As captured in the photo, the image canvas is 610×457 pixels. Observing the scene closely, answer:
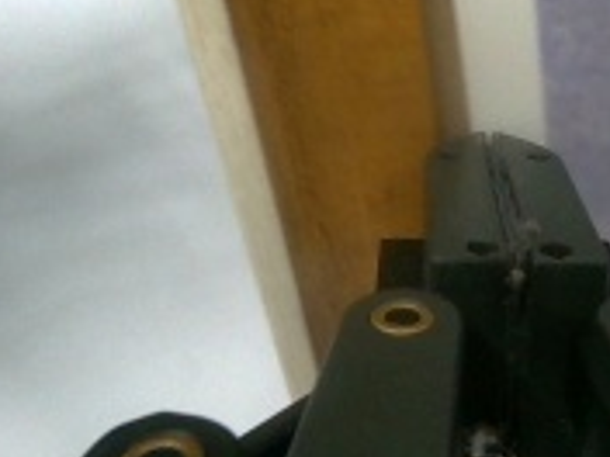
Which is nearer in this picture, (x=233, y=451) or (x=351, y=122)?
(x=233, y=451)

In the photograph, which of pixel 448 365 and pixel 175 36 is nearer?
pixel 448 365

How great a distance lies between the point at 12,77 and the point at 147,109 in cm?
5.8

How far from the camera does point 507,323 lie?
0.258 feet

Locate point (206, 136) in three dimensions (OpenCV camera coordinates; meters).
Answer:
(-0.032, -0.032, 0.261)

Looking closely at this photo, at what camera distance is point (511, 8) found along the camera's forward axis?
117 mm

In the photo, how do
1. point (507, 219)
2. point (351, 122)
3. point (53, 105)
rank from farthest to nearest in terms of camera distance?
point (53, 105), point (351, 122), point (507, 219)

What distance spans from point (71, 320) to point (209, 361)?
0.04 meters

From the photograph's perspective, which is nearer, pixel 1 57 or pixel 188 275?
pixel 188 275

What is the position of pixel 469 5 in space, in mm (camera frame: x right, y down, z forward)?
(26, -36, 116)

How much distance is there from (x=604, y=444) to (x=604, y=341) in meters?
0.01

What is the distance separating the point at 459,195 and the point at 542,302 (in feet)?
0.06

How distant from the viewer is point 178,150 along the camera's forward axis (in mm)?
259

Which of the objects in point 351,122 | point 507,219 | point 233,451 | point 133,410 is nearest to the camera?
point 233,451

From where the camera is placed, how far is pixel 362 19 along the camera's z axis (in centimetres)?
10.1

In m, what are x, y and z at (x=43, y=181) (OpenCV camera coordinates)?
(-0.084, -0.016, 0.260)

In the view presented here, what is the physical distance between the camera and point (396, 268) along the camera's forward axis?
0.09m

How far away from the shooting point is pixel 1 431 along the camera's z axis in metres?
0.21

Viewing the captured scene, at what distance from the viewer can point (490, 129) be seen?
0.12m

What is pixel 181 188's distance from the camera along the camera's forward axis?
0.25 m

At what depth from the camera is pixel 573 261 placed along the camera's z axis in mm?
74

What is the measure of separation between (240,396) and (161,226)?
64mm

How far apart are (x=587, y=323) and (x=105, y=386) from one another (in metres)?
0.16
